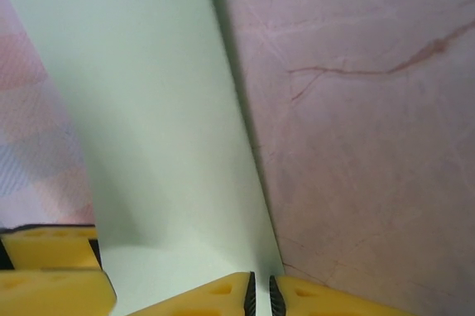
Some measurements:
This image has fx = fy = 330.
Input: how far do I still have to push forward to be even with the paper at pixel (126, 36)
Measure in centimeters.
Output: 2.4 cm.
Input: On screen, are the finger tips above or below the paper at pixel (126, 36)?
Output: Below.
